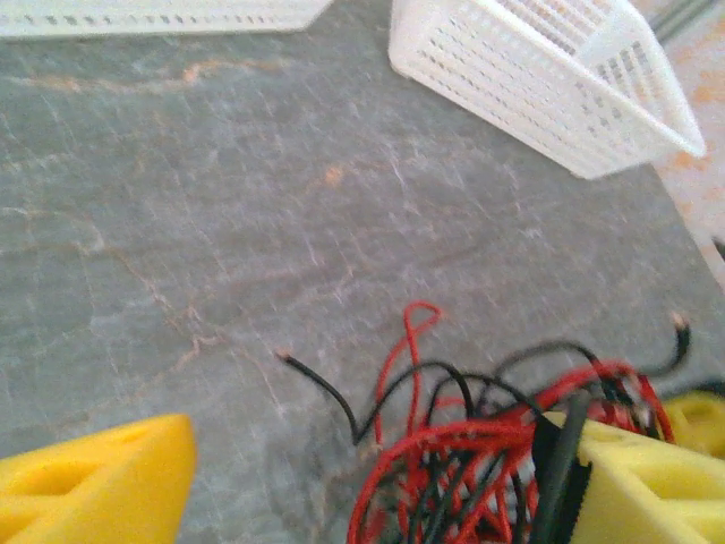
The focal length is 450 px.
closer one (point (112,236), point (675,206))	Point (112,236).
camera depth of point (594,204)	49.6 cm.
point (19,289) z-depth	19.0 cm.
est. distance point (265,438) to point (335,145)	21.0 cm.
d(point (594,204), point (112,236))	47.9 cm.
